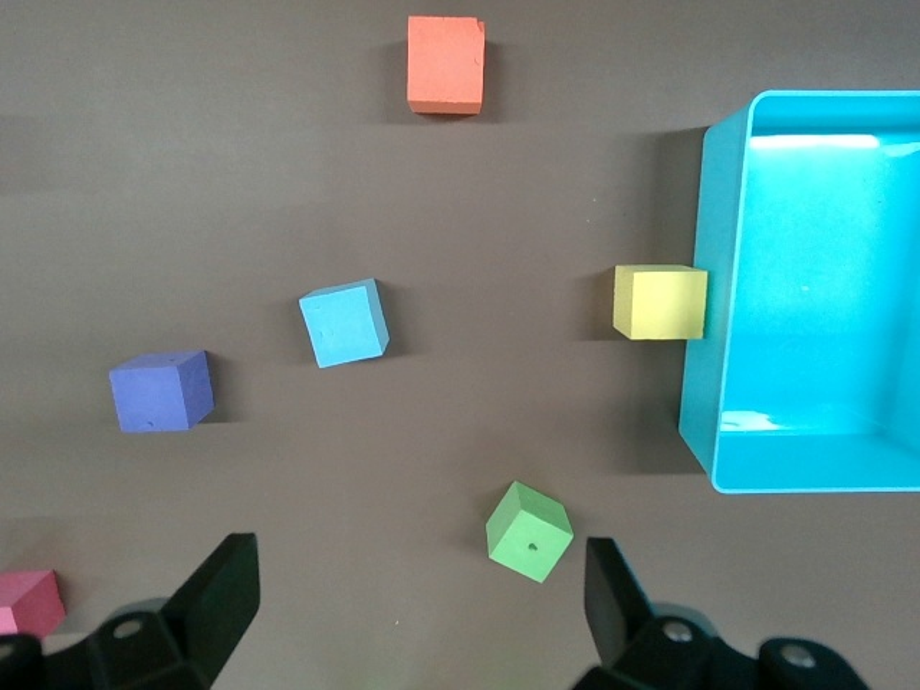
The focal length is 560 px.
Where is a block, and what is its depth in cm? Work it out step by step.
Pixel: (528, 531)
Opposite edges: (509, 568), (547, 497)
Span in pixels = √((547 − 509)² + (568 − 497)²) = 81 px
Physical span ≈ 8.0 cm
Depth = focal length × physical span ÷ span in pixels = 560 × 8.0 ÷ 81 = 55.3 cm
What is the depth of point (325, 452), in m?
0.57
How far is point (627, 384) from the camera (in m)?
0.56
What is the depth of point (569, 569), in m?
0.61
